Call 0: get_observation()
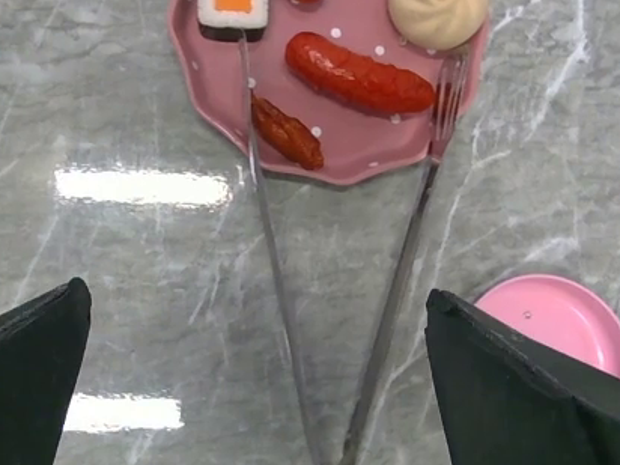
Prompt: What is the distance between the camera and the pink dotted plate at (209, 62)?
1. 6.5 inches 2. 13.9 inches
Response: 2

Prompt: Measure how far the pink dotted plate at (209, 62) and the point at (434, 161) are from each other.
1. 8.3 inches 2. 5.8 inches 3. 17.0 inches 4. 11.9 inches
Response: 2

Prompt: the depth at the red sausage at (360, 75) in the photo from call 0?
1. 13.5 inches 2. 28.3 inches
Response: 1

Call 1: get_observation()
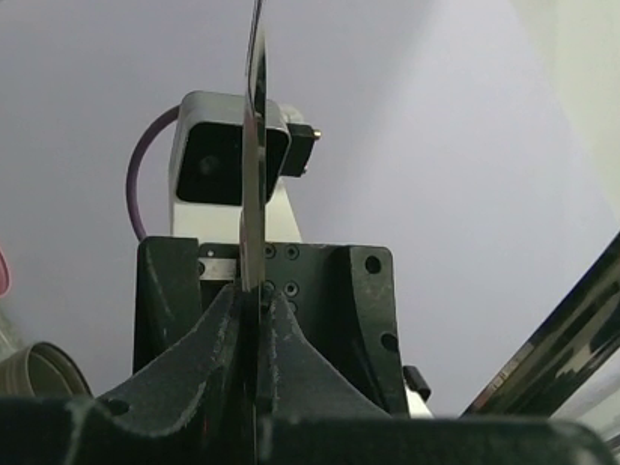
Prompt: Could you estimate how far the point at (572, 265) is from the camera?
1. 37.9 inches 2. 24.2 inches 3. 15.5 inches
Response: 1

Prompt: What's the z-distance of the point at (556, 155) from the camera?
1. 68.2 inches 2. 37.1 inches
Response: 2

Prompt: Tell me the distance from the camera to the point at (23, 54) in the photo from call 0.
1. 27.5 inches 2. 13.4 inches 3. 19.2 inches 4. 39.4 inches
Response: 2

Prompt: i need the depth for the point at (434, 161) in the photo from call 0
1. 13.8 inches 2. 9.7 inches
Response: 1

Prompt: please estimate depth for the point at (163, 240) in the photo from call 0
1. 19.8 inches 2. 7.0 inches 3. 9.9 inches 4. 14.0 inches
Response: 4

